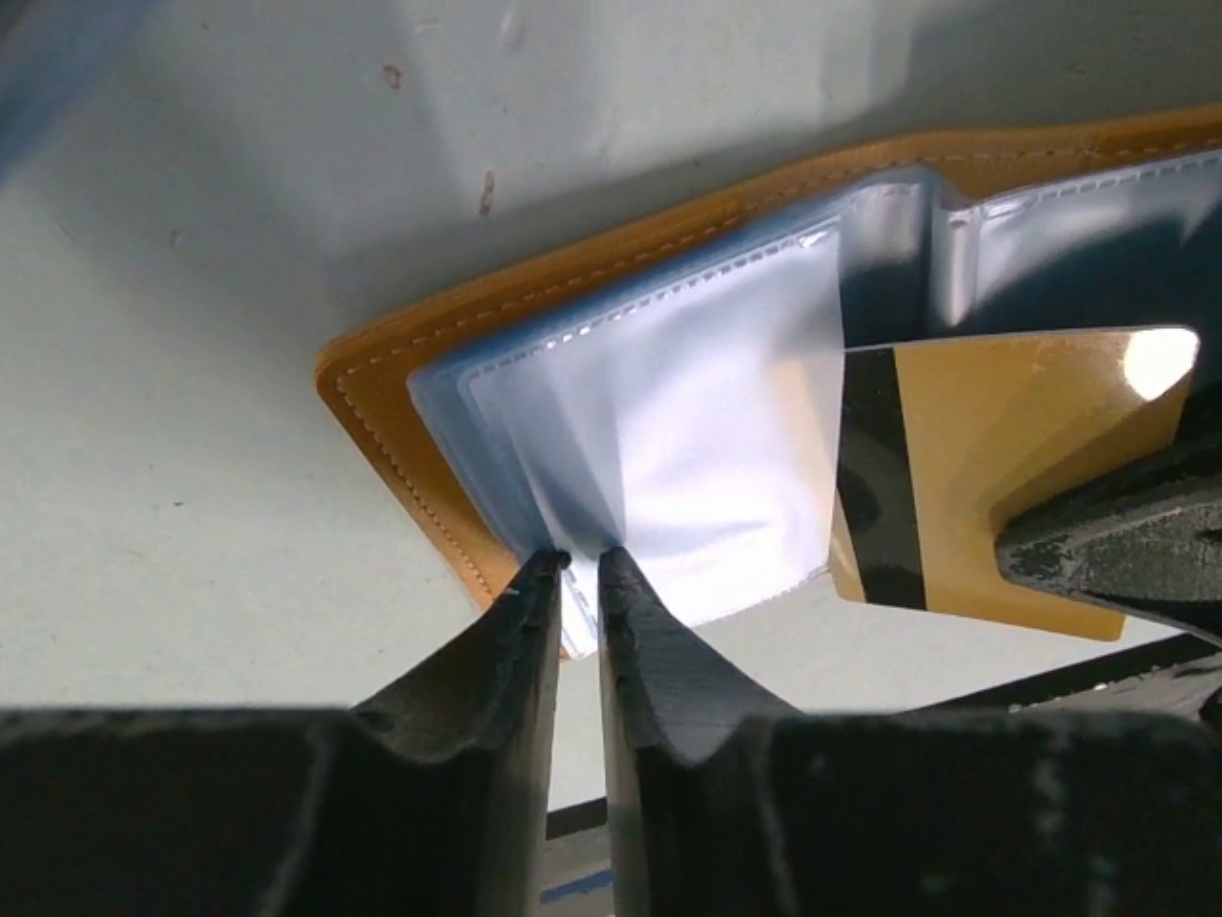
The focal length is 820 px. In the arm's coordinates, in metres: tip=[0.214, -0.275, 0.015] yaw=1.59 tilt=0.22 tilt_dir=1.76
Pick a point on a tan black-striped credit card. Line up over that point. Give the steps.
Tan black-striped credit card: at (988, 419)
Going straight down, the gripper lands at: (564, 538)
Error right in the picture ~ 0.060 m
Error up in the picture ~ 0.039 m
Picture right, in the arm's axes = (cos(yaw), sin(yaw)) = (cos(1.59), sin(1.59)) = (-0.019, 1.000)
Picture up, in the arm's axes = (-sin(yaw), cos(yaw)) = (-1.000, -0.019)
Move = error right * picture right + error up * picture up = 0.060 * (-0.019, 1.000) + 0.039 * (-1.000, -0.019) = (-0.040, 0.059) m
New position = tip + move = (0.214, -0.275) + (-0.040, 0.059) = (0.174, -0.216) m
Length of the move = sqrt((-0.040)**2 + 0.059**2) = 0.071 m
Lined up before moving (within 0.02 m)? 0.071 >= 0.02, so no
